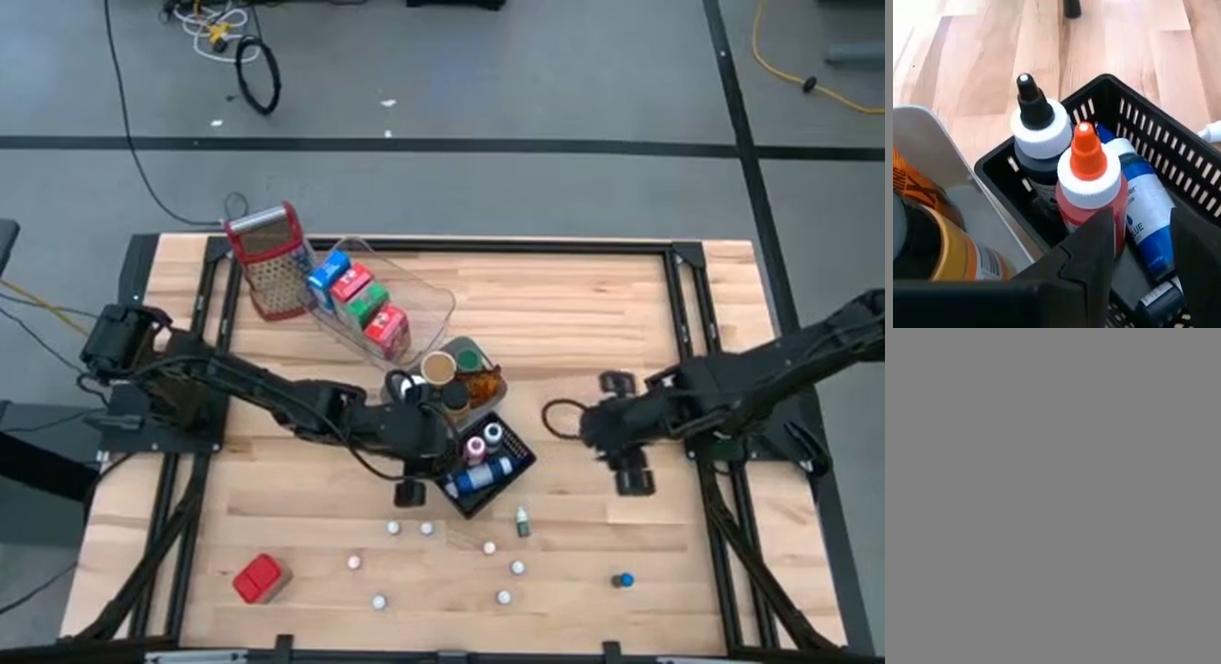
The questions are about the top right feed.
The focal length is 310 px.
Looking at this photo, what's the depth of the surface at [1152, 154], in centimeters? 21.5cm
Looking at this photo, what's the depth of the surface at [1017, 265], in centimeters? 21.2cm
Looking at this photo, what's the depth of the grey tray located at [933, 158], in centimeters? 21.5cm
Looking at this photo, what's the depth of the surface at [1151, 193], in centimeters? 18.4cm
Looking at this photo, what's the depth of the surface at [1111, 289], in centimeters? 19.4cm
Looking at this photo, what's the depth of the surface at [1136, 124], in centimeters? 21.3cm
